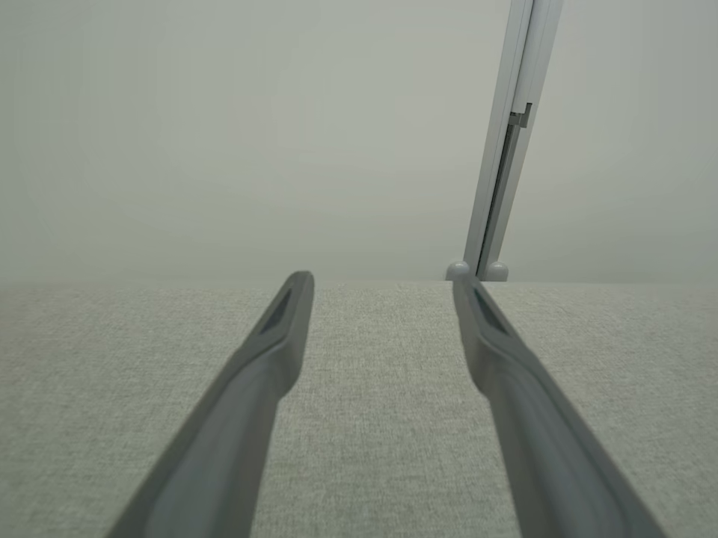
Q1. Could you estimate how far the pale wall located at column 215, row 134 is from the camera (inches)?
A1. roughly 20.6 inches

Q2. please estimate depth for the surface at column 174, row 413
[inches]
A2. roughly 7.5 inches

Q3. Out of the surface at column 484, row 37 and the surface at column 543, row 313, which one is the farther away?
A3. the surface at column 484, row 37

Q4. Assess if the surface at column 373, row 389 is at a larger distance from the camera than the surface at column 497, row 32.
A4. no

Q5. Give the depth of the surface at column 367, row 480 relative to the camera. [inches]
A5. roughly 6.2 inches

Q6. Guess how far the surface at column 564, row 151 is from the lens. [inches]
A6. roughly 21.0 inches

